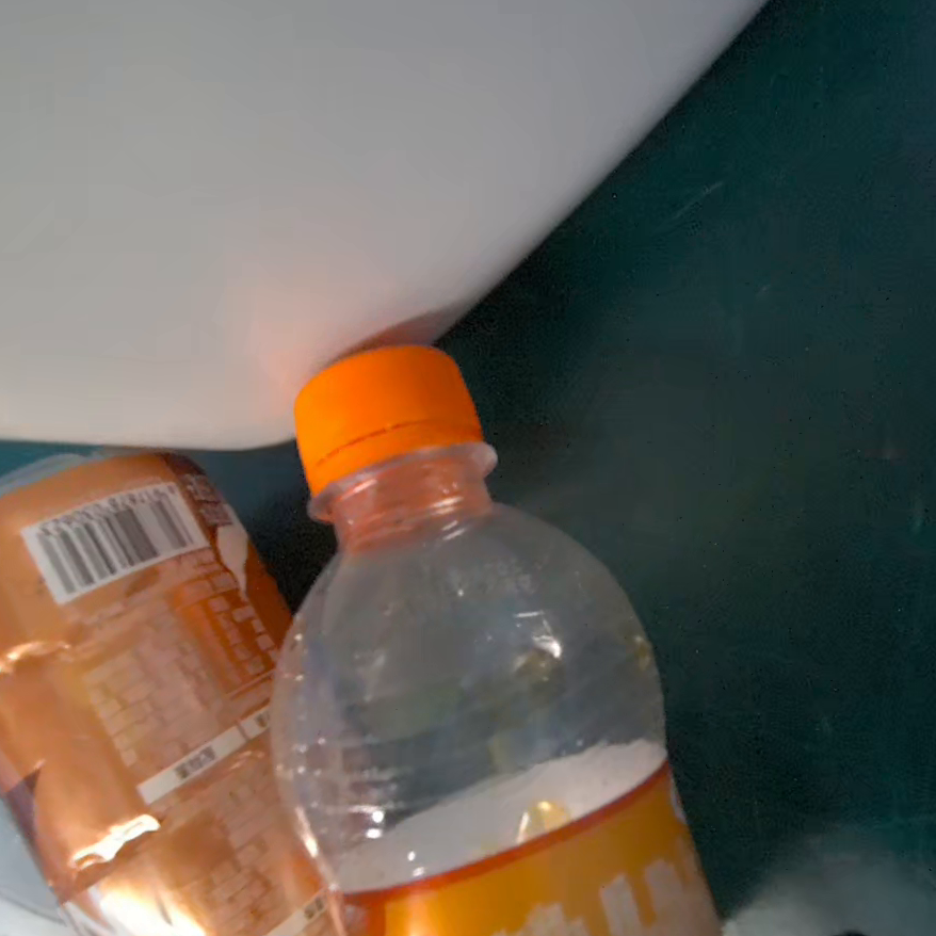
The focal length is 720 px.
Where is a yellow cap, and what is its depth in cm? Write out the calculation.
Pixel: (386, 403)
Edge pixels: (298, 436), (464, 382)
Apparent size = sqrt((464 - 298)**2 + (436 - 382)**2) = 175 px
Actual size ~ 2.8 cm
Depth = focal length * actual size / apparent size = 720 * 2.8 / 175 = 11.5 cm
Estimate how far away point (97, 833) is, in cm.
11.6
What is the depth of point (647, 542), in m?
0.137
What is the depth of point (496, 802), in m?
0.090
